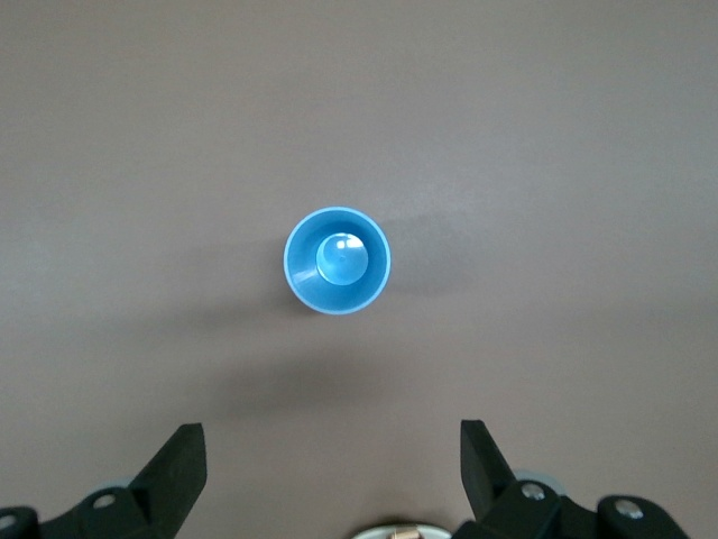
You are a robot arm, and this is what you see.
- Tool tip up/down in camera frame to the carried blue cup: up
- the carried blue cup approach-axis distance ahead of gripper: 27.2 cm
